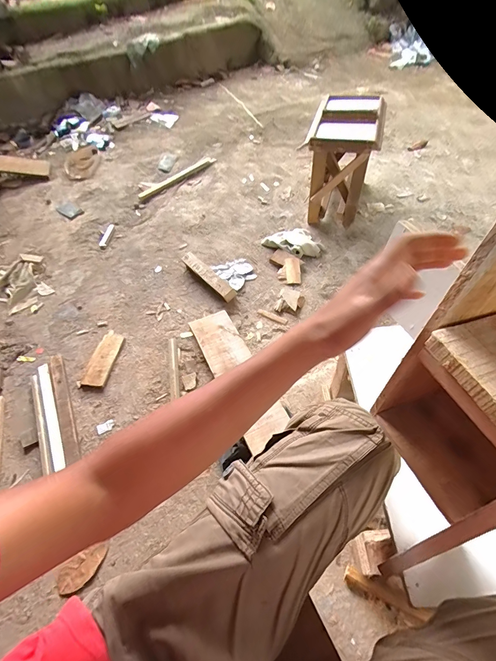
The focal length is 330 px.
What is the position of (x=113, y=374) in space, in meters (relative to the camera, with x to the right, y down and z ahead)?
(-0.370, 0.122, 0.918)

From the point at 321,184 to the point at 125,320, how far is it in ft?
2.610

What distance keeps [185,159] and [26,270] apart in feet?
2.921

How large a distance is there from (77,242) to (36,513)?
1.226 m

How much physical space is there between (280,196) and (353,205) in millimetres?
340

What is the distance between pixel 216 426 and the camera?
0.309 metres

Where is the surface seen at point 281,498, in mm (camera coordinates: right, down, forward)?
(37, 190, 376)

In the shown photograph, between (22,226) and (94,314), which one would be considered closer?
(94,314)

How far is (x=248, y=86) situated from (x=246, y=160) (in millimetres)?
864

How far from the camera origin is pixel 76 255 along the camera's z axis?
1.223m

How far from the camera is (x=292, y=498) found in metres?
0.373

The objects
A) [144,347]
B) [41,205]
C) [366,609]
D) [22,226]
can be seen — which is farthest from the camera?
[41,205]

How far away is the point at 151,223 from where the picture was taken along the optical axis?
1.313 m

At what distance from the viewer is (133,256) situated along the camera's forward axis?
3.976 ft

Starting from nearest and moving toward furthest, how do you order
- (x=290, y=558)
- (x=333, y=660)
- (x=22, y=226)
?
(x=290, y=558) → (x=333, y=660) → (x=22, y=226)

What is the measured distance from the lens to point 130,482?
29.1cm

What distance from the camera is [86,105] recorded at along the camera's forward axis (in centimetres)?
189.2

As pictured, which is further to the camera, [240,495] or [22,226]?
[22,226]

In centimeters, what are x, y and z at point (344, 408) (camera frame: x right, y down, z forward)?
(13.1, 10.5, 45.2)

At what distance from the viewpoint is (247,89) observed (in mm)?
2007

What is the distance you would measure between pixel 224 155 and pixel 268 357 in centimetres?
156.2

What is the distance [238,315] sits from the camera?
1.047 m

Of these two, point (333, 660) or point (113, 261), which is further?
point (113, 261)
